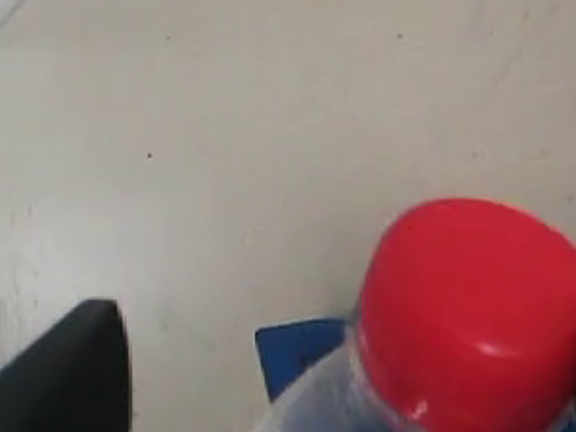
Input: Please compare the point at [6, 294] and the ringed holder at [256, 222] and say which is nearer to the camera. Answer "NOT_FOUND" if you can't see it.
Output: NOT_FOUND
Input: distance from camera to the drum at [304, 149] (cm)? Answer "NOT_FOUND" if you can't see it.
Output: NOT_FOUND
Input: How far is the point at [252, 405] from me, looking through this camera (cm)?
Output: about 35.8 cm
Input: depth check: the point at [436, 45] beyond the red cap at [479, 312]? Answer "NOT_FOUND" if you can't see it.
Output: yes
